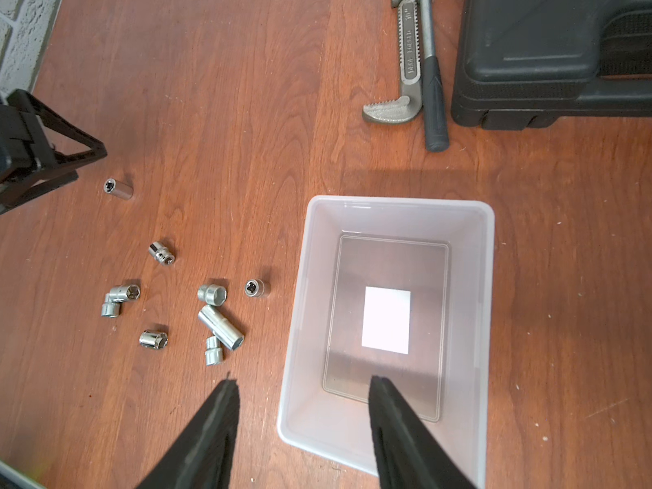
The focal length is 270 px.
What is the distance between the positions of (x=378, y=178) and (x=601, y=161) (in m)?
0.16

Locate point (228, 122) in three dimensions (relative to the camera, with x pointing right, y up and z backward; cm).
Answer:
(-11.8, 13.6, -31.8)

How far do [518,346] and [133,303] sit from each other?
374 millimetres

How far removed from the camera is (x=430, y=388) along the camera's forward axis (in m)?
0.21

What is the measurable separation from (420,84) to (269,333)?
0.832 feet

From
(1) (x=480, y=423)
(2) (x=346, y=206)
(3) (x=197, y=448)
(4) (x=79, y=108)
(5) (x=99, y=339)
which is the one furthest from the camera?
(4) (x=79, y=108)

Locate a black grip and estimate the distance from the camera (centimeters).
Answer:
(434,96), 24.6 centimeters

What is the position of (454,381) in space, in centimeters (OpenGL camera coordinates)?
(8.5, -8.5, -19.1)

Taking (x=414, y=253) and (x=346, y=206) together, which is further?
(x=414, y=253)

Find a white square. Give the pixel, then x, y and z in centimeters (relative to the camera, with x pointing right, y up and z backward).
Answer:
[385,320], at (4.7, -5.7, -22.9)

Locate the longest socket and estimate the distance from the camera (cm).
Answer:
(220, 322), 25.6 cm

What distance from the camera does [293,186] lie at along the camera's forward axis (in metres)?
0.28

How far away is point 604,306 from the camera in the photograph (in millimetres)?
203

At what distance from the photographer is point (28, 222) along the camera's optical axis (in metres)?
0.38

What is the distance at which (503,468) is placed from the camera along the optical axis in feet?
0.65

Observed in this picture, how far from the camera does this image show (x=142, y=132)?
361 mm

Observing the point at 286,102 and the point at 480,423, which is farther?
the point at 286,102

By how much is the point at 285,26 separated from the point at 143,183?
255mm

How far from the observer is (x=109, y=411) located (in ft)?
0.93

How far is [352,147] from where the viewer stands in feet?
0.89
